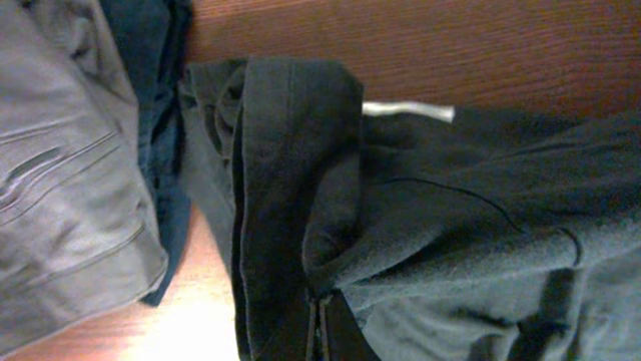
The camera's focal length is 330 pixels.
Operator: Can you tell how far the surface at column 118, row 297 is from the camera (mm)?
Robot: 212mm
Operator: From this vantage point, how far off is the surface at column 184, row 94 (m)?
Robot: 0.256m
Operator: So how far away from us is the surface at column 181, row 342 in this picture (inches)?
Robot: 12.6in
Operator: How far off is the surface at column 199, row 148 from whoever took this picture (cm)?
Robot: 26.1cm
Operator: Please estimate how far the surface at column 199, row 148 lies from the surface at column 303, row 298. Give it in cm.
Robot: 21.2cm
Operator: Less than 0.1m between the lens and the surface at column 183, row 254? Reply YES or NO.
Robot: NO
